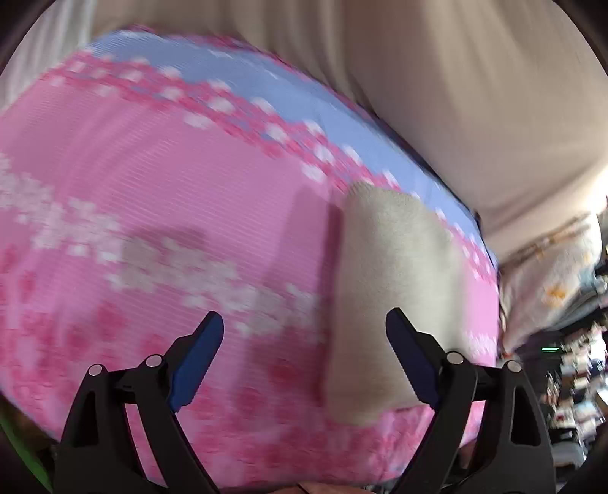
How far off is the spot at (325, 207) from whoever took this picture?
About 33.1 cm from the camera.
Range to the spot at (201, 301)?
Roughly 20.8 cm from the viewpoint.
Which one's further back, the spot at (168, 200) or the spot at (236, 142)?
The more distant is the spot at (236, 142).
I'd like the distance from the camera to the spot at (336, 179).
Roughly 36.7 cm from the viewpoint.
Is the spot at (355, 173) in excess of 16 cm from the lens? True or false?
true
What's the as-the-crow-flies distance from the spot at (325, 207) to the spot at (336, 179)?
Around 6.8 cm.
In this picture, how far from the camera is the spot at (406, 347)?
Estimated at 9.2 cm.
